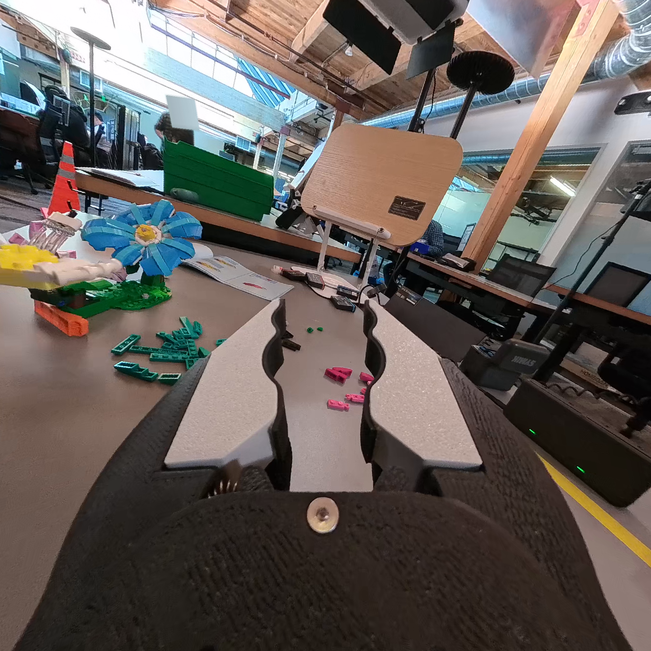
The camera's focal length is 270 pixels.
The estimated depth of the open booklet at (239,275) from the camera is 545 mm.
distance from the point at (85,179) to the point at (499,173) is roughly 5780 mm
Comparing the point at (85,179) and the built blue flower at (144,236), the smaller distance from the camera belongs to the built blue flower at (144,236).
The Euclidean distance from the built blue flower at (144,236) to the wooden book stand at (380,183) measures 492 mm.
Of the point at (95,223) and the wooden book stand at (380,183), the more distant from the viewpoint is the wooden book stand at (380,183).
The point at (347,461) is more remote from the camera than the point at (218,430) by 144 mm.
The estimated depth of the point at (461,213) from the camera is 4440 mm.
